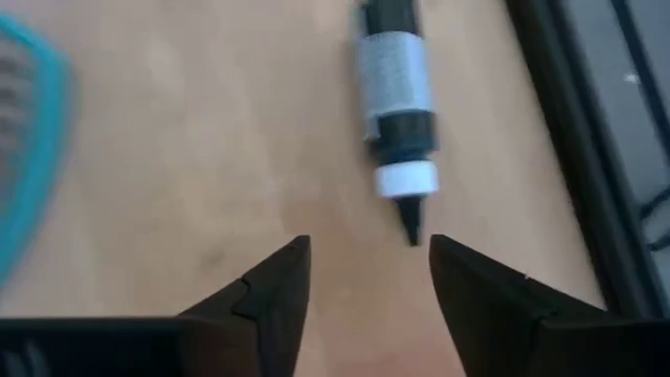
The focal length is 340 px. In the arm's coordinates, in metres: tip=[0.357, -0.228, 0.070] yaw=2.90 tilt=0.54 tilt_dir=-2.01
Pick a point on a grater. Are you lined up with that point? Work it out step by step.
Grater: pixel (34, 67)
Spot straight below the gripper: (343, 248)
Error right in the picture ≈ -0.148 m
Error up in the picture ≈ 0.083 m
Picture right, in the arm's axes = (cos(yaw), sin(yaw)) = (cos(2.90), sin(2.90)) = (-0.971, 0.239)
Picture up, in the arm's axes = (-sin(yaw), cos(yaw)) = (-0.239, -0.971)
Move = error right × picture right + error up × picture up = -0.148 × (-0.971, 0.239) + 0.083 × (-0.239, -0.971) = (0.124, -0.116) m
Goal = tip + move = (0.357, -0.228) + (0.124, -0.116) = (0.481, -0.344) m
Length of the move = √(0.124² + (-0.116)²) = 0.170 m
Lined up (within 0.02 m)? 0.170 ≥ 0.02, so no
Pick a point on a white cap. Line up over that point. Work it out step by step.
White cap: pixel (405, 178)
Spot straight below the gripper: (343, 248)
Error right in the picture ≈ 0.024 m
Error up in the picture ≈ 0.032 m
Picture right, in the arm's axes = (cos(yaw), sin(yaw)) = (cos(2.90), sin(2.90)) = (-0.971, 0.239)
Picture up, in the arm's axes = (-sin(yaw), cos(yaw)) = (-0.239, -0.971)
Move = error right × picture right + error up × picture up = 0.024 × (-0.971, 0.239) + 0.032 × (-0.239, -0.971) = (-0.031, -0.025) m
Goal = tip + move = (0.357, -0.228) + (-0.031, -0.025) = (0.326, -0.253) m
Length of the move = √((-0.031)² + (-0.025)²) = 0.040 m
Lined up already (within 0.02 m)? 0.040 ≥ 0.02, so no
